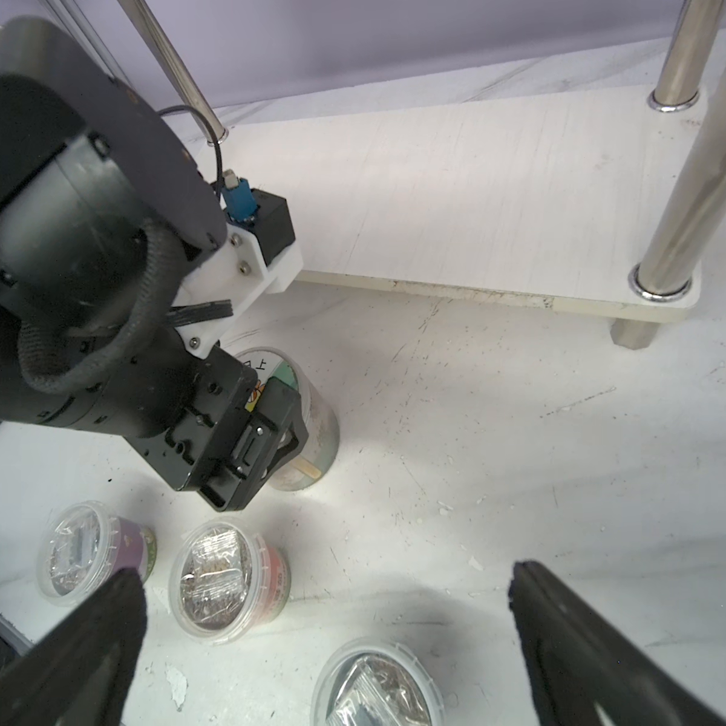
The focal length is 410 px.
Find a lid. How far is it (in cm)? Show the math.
Pixel: (373, 689)
Edges: (317, 682), (433, 682)
Size in pixels = 433 − 317 = 116 px
Physical size ≈ 6.1 cm
Depth = focal length × physical size / size in pixels = 410 × 6.1 / 116 = 21.6 cm
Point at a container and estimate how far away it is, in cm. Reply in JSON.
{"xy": [91, 542], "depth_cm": 31.5}
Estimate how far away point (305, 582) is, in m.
0.305
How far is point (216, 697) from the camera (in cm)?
29.1
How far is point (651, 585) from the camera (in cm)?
23.9
